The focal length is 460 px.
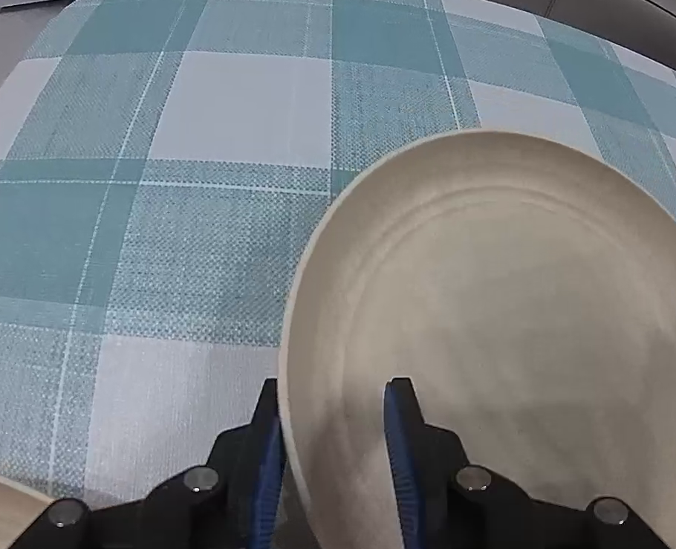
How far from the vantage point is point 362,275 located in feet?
0.492

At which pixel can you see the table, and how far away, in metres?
(209, 137), 0.182 metres

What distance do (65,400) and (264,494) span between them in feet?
0.285

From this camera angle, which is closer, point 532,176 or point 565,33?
point 532,176

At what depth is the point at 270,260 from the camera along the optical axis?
16.0cm

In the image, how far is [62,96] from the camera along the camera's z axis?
0.185 metres

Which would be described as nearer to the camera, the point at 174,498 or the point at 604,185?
the point at 174,498

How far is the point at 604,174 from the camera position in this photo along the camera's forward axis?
0.175m

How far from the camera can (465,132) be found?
0.164 m

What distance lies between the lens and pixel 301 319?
12.9cm

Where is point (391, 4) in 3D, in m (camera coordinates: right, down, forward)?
(0.034, -0.173, 0.254)

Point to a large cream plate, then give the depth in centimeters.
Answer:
(521, 345), 15.3 centimeters

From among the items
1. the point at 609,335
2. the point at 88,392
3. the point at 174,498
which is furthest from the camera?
the point at 609,335

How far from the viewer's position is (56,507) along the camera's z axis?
0.064 metres

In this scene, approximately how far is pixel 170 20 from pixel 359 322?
0.206 metres

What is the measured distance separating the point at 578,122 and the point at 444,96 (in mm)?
86

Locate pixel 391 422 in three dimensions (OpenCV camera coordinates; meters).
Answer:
(0.014, 0.037, 0.111)

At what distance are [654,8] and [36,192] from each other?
1076 mm

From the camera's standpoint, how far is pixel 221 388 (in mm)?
137
